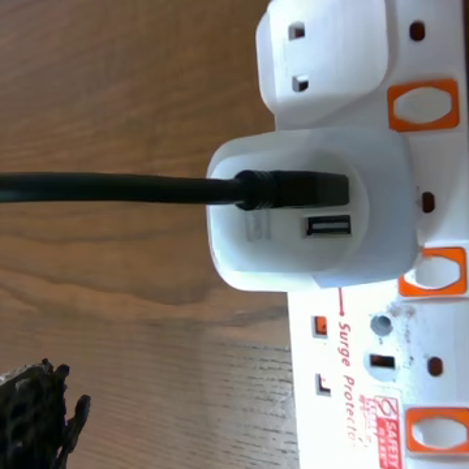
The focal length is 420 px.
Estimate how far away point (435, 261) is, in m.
0.140
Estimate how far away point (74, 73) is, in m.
0.250
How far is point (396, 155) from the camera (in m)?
0.115
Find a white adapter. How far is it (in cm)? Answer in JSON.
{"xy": [285, 249], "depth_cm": 12.7}
